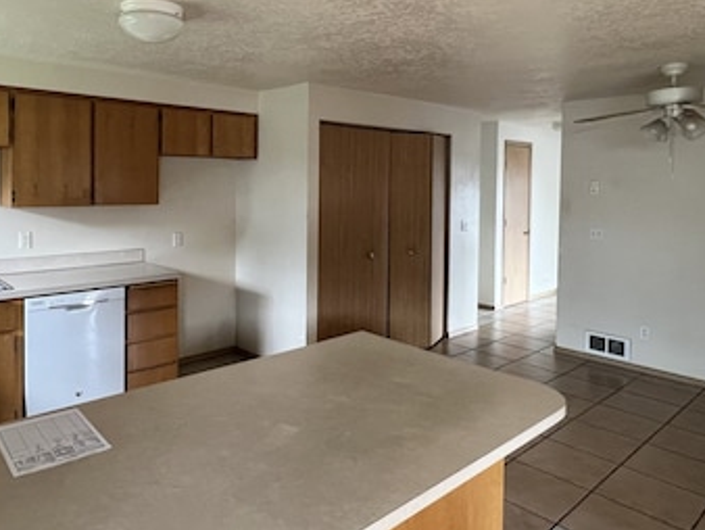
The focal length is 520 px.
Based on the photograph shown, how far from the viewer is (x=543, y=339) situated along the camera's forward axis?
5612 mm

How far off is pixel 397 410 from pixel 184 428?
0.55 metres

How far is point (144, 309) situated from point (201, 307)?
0.95 m

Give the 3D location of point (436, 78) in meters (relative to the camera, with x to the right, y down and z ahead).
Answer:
(0.58, -1.36, 3.71)

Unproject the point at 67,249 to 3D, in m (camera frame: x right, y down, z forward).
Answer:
(-2.06, -0.12, 3.55)

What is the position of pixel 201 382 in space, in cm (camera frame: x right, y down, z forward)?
(-46, 34, 156)

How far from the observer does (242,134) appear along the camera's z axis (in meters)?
4.09

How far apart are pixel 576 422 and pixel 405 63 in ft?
8.49

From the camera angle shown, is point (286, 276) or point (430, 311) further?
point (430, 311)

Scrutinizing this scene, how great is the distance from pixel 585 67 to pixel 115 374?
11.8 ft

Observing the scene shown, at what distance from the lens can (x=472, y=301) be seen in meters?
5.74

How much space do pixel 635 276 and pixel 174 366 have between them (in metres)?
3.81

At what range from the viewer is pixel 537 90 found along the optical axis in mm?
4244

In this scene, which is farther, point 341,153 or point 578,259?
point 578,259

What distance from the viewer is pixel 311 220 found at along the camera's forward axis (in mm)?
3961

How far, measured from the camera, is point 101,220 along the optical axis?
3678 mm

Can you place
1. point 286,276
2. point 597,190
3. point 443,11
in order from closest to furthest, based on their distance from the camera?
point 443,11, point 286,276, point 597,190

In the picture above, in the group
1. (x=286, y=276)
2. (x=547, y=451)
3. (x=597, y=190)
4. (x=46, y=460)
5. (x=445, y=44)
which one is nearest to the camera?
(x=46, y=460)

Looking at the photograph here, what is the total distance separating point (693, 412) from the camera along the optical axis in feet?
13.5

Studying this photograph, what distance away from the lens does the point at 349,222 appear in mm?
4316

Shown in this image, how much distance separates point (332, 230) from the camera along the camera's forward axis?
4.19 m

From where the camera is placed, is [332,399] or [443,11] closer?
[332,399]

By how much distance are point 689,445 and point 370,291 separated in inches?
89.6
